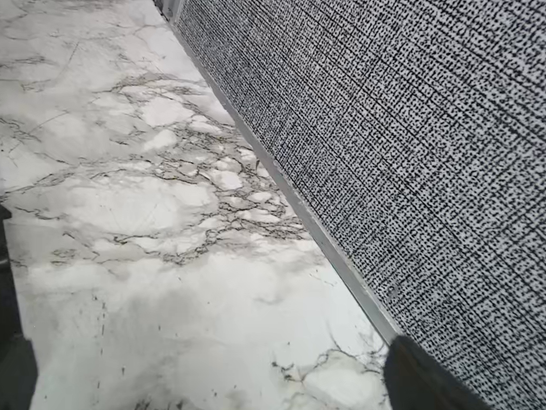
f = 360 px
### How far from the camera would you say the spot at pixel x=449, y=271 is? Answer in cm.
33.2

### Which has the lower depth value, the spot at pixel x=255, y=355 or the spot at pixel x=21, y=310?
spot at pixel x=21, y=310

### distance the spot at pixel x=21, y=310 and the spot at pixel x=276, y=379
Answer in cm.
15.4

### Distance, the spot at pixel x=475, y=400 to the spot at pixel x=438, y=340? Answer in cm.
28.6

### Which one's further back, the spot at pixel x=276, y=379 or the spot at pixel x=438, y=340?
spot at pixel x=438, y=340

